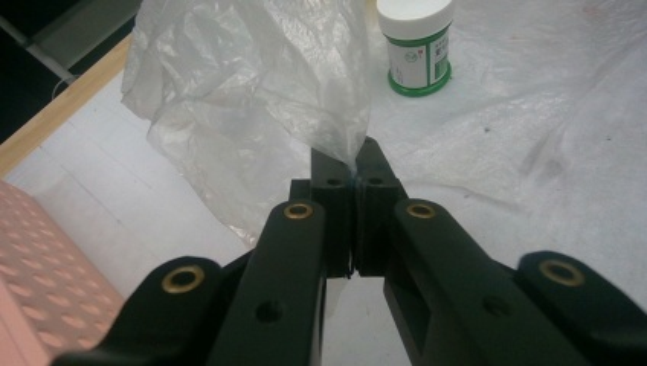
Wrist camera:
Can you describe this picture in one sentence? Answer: A black two-fingered gripper is holding a crumpled clear plastic bag or sheet above a white surface, with a small green and white jar behind it and a pink perforated container at the left.
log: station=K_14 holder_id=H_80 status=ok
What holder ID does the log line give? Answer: The holder ID is H_80.
Could you estimate how far the jar near (417,46) is from the camera? Answer: approximately 17.6 cm
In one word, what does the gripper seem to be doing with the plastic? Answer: Grasping
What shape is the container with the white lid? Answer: It is a short cylinder.
